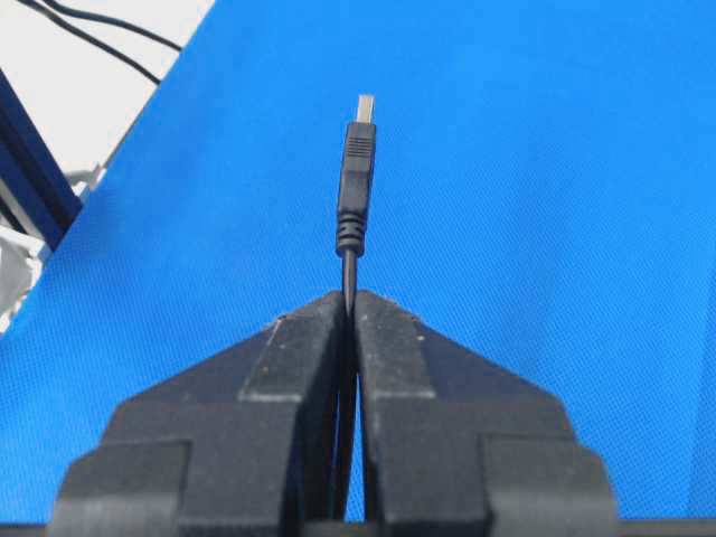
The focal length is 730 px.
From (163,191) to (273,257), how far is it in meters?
0.049

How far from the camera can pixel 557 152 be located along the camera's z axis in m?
0.266

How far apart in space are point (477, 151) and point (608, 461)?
0.385ft

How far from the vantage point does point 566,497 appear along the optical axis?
67 millimetres

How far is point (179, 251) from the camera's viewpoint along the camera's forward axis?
0.827 feet

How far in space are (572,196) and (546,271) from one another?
3.2 cm

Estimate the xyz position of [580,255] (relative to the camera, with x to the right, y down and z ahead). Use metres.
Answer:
(0.077, -0.008, 0.247)

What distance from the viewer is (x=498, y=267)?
0.246 metres

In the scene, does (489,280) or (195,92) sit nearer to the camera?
(489,280)

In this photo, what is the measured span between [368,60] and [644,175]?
0.372 ft

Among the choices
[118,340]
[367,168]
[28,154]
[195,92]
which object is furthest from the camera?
[195,92]

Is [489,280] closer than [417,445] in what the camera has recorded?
No

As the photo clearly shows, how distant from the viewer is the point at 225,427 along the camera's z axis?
0.248 feet

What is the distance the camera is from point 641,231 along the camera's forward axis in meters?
0.251

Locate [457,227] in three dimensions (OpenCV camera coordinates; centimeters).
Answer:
(3.6, -1.8, 25.3)

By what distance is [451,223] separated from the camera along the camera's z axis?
0.254 m

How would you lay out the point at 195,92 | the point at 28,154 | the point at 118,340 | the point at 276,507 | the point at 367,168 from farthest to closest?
the point at 195,92 > the point at 118,340 > the point at 28,154 > the point at 367,168 > the point at 276,507

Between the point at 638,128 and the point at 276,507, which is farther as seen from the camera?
the point at 638,128

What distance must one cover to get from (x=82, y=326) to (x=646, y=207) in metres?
0.197

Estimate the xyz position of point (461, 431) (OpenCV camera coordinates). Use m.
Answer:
(0.011, 0.016, 0.076)

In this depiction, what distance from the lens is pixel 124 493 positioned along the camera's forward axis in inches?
2.63

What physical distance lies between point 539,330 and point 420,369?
15.1cm

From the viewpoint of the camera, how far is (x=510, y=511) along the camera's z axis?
0.215 ft
